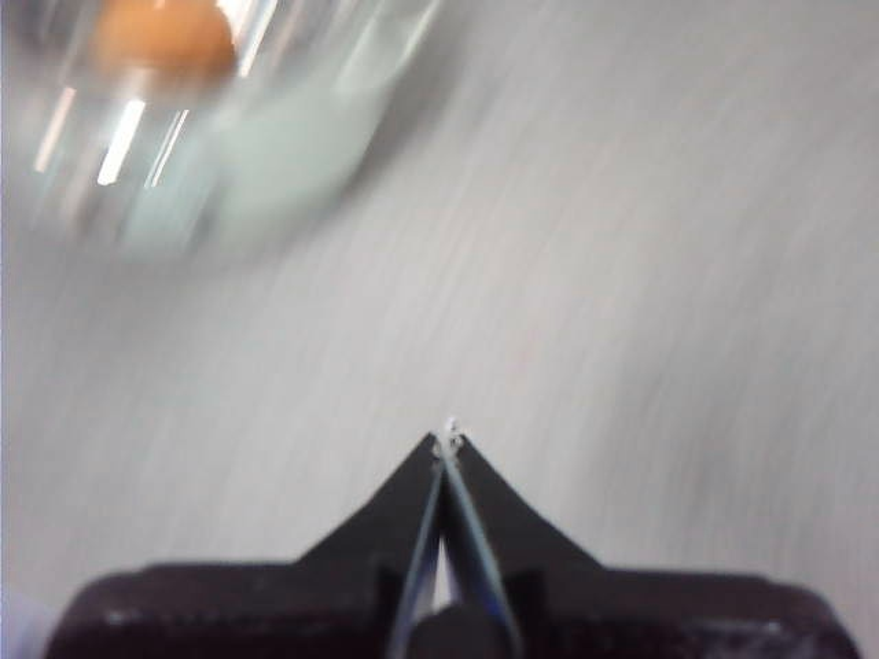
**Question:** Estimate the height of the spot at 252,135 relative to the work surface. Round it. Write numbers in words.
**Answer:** eleven centimetres

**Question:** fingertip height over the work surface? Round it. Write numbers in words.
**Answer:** twenty-six centimetres

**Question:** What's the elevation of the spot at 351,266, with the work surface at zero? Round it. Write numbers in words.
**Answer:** zero centimetres

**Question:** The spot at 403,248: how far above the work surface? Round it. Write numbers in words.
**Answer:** zero centimetres

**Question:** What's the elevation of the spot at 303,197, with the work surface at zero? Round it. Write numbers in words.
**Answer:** four centimetres

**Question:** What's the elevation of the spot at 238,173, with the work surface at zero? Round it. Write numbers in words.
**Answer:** nine centimetres

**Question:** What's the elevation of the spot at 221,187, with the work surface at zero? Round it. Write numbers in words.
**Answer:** eight centimetres

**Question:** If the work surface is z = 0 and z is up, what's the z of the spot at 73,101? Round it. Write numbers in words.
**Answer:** fifteen centimetres

